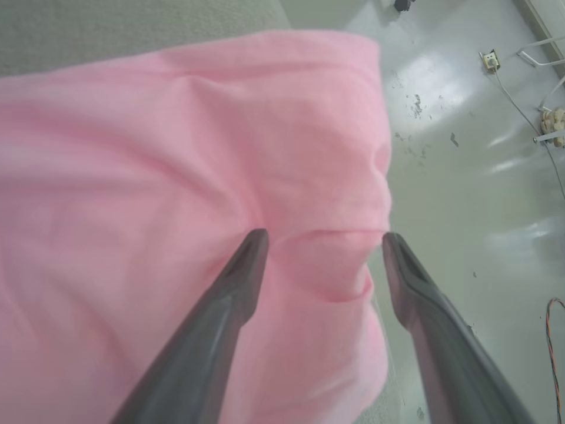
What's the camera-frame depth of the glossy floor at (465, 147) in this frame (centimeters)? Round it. 109 cm
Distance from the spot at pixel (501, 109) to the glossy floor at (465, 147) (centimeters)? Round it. 51 cm
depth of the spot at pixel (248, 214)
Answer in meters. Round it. 0.12 m
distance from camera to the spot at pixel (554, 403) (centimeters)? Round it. 102 cm
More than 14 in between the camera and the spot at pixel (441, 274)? Yes
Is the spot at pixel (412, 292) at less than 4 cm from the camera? No
